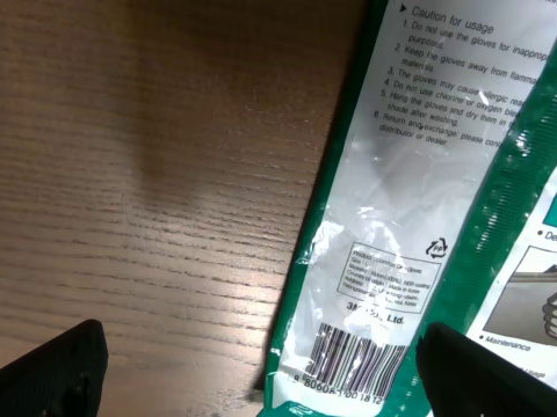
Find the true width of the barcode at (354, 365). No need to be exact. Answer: 4 cm
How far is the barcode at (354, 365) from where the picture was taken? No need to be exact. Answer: 16 cm
